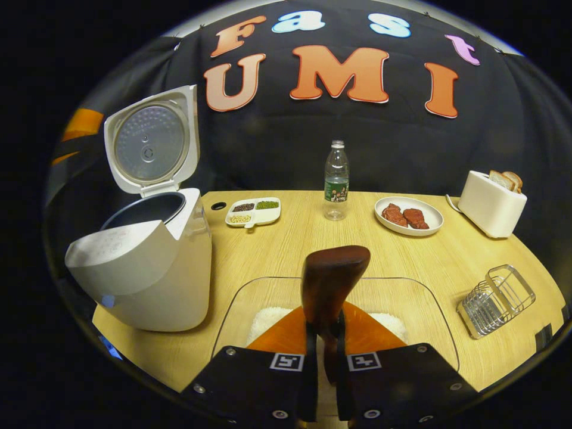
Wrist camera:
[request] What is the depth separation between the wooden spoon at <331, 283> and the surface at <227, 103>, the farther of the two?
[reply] 57.4 centimeters
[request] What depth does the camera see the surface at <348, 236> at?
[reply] 41.7 centimeters
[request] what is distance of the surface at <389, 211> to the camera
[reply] 47.1 centimeters
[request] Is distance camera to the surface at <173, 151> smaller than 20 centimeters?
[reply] no
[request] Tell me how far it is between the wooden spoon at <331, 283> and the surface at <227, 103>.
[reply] 84.9 centimeters
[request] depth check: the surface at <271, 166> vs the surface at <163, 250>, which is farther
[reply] the surface at <271, 166>
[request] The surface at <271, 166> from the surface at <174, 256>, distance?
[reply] 65.0 centimeters
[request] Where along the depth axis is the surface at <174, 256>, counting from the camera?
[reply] 18.5 centimeters
